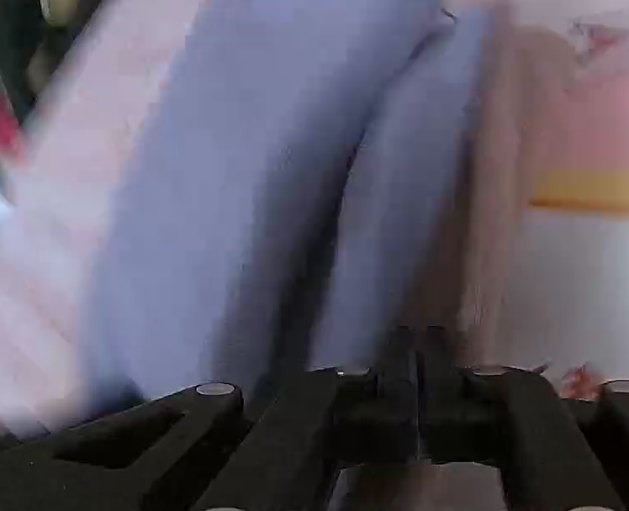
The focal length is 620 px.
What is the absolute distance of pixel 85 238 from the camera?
0.479 meters

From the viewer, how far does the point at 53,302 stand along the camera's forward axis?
18.72 inches

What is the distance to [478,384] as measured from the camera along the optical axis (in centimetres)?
10.0

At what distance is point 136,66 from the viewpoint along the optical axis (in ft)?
1.893

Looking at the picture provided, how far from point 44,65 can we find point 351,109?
0.684 meters

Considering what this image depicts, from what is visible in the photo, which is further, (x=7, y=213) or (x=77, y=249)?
(x=7, y=213)

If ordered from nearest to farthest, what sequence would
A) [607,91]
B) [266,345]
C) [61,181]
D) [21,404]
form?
[266,345], [607,91], [21,404], [61,181]

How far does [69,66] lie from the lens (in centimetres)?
74.3

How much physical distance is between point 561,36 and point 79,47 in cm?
67.1

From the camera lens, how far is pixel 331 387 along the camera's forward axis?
9.6cm

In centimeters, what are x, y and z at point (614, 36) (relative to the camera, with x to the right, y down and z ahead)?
(11.6, -8.5, 21.5)

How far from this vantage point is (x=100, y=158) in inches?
21.08

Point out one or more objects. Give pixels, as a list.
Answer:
- garment (259,153)

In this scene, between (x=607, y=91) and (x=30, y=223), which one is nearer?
(x=607, y=91)

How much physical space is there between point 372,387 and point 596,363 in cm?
10.3

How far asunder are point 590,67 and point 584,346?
0.366ft

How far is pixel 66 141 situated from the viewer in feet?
2.083

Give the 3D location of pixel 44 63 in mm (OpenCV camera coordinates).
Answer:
(-360, -238, 737)
